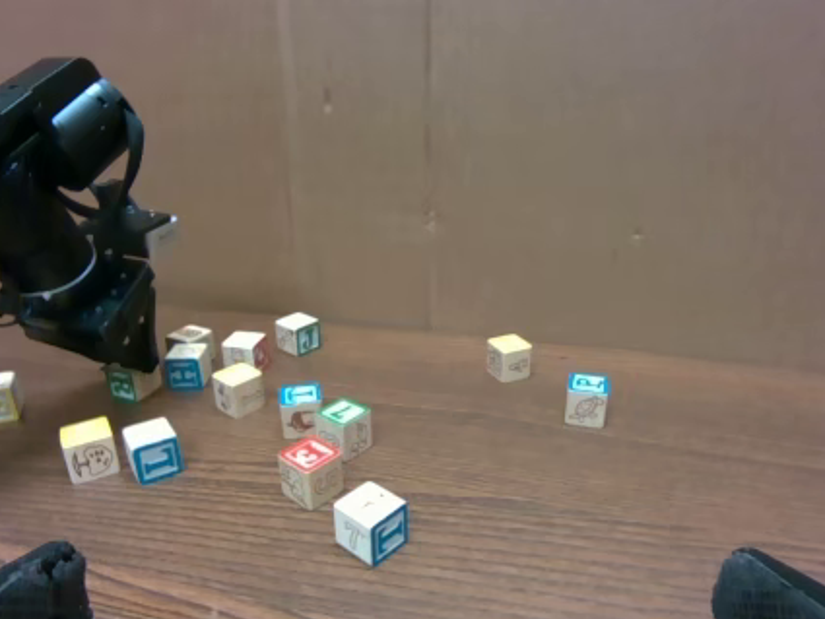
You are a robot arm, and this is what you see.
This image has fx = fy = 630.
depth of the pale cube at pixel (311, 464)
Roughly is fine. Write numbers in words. thirty-nine centimetres
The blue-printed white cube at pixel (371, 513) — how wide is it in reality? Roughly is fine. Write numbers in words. four centimetres
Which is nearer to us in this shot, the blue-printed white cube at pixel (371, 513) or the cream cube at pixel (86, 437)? the blue-printed white cube
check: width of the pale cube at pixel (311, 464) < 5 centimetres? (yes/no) yes
